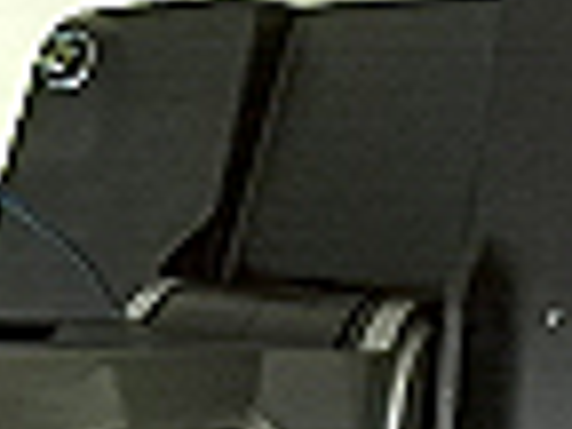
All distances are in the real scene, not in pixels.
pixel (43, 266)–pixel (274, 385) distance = 35.8 cm
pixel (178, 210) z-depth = 54.1 cm
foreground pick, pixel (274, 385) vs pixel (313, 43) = pixel (274, 385)
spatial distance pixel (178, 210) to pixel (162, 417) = 30.6 cm
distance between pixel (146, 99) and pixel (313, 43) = 14.1 cm
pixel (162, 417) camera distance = 24.6 cm
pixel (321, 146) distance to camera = 54.1 cm
